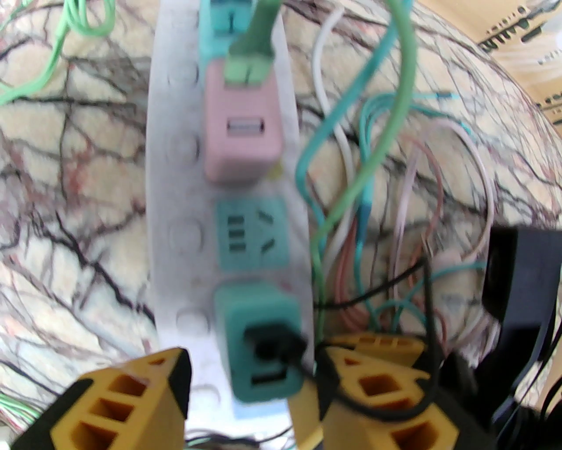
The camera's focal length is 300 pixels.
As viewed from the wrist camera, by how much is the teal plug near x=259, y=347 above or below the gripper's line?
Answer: up 0.014 m
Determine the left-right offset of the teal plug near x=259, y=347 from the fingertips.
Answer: right 0.006 m
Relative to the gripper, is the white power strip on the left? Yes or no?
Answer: yes
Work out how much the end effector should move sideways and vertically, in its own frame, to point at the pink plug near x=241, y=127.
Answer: right 0.002 m, up 0.066 m
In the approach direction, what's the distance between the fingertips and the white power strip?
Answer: 0.067 m
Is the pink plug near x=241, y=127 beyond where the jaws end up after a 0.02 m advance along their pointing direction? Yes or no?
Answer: yes
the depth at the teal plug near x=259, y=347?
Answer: 0.077 m
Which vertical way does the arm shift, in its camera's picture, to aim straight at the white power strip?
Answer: up
